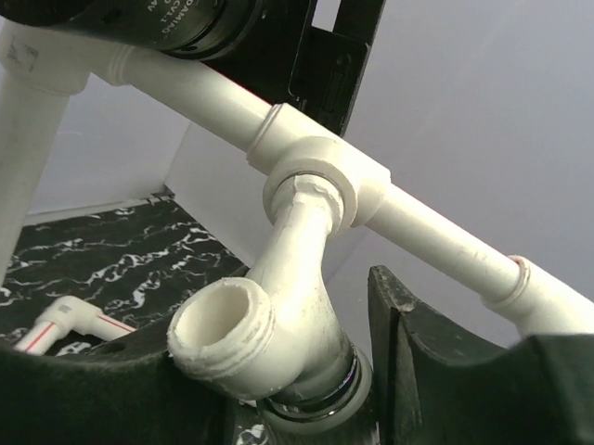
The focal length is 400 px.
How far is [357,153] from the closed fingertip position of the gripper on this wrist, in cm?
6.4

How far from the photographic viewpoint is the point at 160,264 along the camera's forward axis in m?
0.655

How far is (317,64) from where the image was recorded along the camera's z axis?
19.8 centimetres

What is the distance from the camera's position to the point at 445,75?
57.8cm

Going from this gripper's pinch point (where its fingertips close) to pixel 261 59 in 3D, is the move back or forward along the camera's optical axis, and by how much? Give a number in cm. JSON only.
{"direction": "forward", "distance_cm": 4.1}

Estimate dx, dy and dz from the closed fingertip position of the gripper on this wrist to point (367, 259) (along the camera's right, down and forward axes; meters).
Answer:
(0.116, 0.044, 0.533)

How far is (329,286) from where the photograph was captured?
2.368 ft

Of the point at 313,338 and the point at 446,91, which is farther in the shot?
the point at 446,91

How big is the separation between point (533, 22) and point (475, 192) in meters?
0.240

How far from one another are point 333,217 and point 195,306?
67 millimetres

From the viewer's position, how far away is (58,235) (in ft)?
1.954

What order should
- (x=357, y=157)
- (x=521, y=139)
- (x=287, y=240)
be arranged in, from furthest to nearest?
(x=521, y=139)
(x=357, y=157)
(x=287, y=240)

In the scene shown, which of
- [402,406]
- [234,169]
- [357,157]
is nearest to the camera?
[402,406]

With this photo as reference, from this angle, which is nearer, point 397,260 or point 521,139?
point 521,139

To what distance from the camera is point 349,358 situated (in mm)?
109

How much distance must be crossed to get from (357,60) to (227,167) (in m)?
0.608

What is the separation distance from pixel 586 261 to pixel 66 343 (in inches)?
26.85

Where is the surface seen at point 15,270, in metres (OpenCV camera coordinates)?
(-0.342, 0.059, 0.516)

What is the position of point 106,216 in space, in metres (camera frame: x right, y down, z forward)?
(-0.310, -0.010, 0.682)

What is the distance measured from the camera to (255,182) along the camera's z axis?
0.756 meters

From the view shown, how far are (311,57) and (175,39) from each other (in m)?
0.083

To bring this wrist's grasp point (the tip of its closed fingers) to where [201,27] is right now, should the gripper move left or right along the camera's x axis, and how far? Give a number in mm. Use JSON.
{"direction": "left", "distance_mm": 36}

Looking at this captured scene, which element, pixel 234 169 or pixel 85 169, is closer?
pixel 85 169

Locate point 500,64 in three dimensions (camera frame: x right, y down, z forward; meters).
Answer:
(0.286, -0.222, 0.541)

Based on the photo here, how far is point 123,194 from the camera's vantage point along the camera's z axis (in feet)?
2.619

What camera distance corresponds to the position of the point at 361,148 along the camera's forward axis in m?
0.655

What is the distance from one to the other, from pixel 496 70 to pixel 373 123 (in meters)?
0.192
